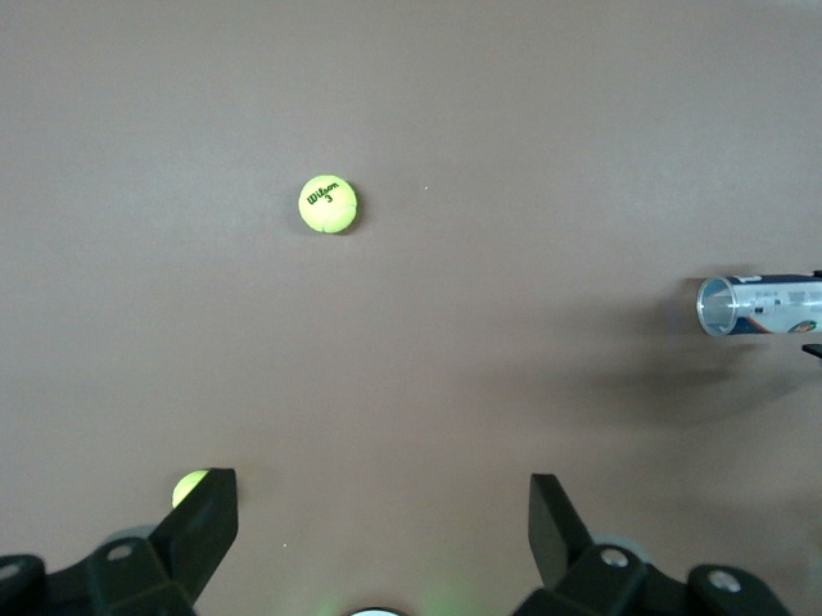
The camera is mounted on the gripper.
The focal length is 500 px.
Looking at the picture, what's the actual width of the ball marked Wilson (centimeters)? about 7cm
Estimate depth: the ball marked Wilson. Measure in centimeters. about 58cm
